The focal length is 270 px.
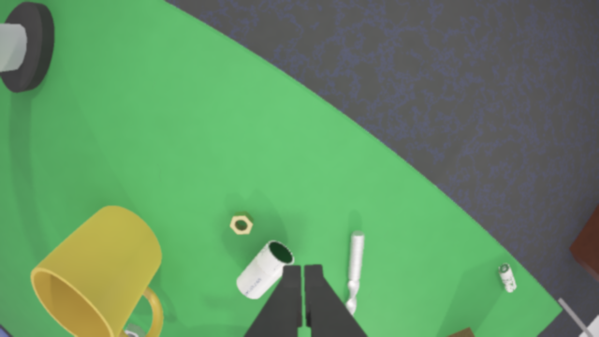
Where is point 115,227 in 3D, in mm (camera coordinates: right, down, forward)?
(-152, 48, 188)

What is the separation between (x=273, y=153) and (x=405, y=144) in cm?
81.8

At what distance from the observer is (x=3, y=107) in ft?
0.573

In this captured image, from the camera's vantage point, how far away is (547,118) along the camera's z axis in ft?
2.856

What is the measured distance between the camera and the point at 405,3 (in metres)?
0.750

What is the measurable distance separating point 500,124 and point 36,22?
4.190 ft

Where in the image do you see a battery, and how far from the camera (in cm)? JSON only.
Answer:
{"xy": [264, 270], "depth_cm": 20.4}

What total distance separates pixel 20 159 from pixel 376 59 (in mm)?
909

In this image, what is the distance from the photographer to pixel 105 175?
203mm

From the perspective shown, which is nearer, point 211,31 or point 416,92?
point 211,31

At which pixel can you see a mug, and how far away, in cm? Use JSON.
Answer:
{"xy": [101, 275], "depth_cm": 14.7}

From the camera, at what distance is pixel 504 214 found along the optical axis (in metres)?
1.025

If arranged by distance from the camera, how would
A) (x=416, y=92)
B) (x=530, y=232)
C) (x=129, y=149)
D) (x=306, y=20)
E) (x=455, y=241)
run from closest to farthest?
(x=129, y=149)
(x=455, y=241)
(x=306, y=20)
(x=416, y=92)
(x=530, y=232)

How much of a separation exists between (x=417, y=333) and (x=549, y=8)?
1394 millimetres

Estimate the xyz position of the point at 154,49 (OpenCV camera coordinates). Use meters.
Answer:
(-0.107, -0.088, 0.170)

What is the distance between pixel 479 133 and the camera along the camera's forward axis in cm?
89.8

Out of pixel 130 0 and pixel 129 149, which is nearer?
pixel 130 0

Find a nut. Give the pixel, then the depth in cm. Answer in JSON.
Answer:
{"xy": [239, 227], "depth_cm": 21.5}

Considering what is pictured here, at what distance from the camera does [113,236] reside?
18.0cm

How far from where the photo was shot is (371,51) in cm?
80.9
